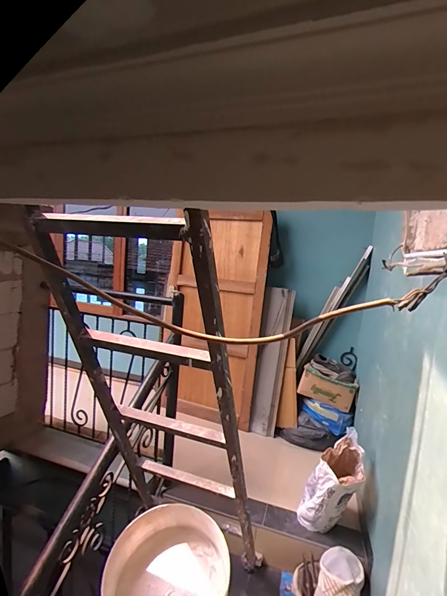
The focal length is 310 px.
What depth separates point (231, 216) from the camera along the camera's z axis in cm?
257.6

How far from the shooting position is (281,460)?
7.666ft

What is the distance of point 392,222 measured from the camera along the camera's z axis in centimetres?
220.0

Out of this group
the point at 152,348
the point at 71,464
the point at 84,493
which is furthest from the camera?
the point at 71,464

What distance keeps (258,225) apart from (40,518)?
2.588m

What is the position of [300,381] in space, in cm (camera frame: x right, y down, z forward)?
(58.2, 63.0, 236.6)

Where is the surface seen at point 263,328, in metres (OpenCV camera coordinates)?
(0.321, 0.243, 2.505)

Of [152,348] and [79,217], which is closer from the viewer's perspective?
[79,217]

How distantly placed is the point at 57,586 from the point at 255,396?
1.643 meters

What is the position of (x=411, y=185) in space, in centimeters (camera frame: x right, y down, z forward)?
(14.3, -8.6, 23.9)

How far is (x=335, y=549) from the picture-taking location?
1449mm

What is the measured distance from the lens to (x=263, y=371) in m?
2.486

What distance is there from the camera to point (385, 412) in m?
1.439

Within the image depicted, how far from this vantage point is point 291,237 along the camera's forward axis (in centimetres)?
240.2

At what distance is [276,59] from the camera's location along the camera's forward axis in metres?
0.230

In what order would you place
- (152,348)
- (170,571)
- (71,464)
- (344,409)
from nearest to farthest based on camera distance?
(170,571) → (152,348) → (71,464) → (344,409)

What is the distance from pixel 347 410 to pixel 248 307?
1.027 m

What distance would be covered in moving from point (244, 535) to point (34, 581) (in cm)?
80.3

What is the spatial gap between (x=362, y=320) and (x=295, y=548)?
5.100 ft

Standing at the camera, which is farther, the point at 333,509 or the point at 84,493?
the point at 333,509

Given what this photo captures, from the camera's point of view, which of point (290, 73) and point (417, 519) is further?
point (417, 519)

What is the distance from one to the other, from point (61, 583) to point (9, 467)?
1.290 meters

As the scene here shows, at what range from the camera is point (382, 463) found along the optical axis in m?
1.431
